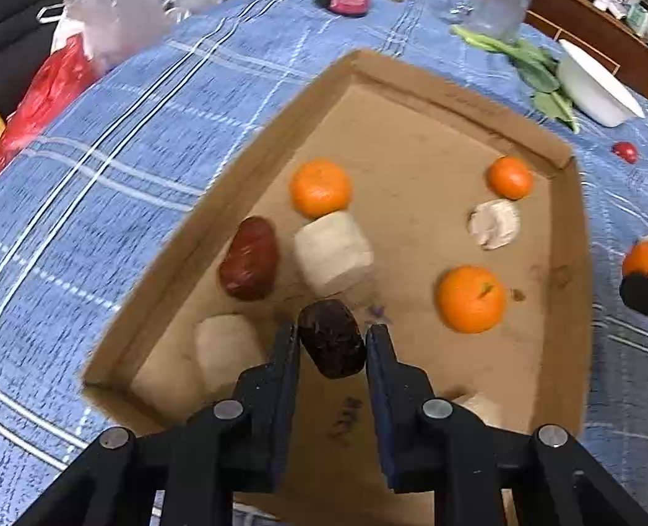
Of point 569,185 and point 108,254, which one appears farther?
point 569,185

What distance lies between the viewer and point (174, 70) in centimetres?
26.8

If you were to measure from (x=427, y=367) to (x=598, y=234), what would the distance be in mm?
214

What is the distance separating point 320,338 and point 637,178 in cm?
43.3

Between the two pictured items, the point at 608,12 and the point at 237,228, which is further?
the point at 608,12

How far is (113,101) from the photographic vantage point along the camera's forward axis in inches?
9.33

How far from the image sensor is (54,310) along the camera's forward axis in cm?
15.8

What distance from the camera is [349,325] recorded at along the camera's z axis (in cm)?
12.2

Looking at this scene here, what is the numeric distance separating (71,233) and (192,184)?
81 millimetres

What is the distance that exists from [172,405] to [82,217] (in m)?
0.122

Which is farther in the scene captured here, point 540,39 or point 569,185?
point 540,39

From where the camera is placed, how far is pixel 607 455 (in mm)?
166

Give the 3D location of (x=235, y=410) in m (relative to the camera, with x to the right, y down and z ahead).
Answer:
(-0.020, 0.034, 0.081)

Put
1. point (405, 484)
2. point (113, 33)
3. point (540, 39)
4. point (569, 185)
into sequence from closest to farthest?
point (405, 484) → point (569, 185) → point (540, 39) → point (113, 33)

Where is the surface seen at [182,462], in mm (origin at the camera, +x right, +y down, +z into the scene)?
(-28, 40, 64)

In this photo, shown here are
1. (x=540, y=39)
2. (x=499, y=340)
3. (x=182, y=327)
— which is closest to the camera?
(x=182, y=327)

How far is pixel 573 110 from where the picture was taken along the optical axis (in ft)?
1.227

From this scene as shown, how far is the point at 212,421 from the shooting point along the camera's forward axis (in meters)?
0.077

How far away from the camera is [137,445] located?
71 mm

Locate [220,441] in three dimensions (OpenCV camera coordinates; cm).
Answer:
(-2.2, 3.8, 7.2)

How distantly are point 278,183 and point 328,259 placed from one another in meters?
0.080

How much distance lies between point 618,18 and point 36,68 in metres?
1.512

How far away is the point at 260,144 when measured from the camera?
0.203 m
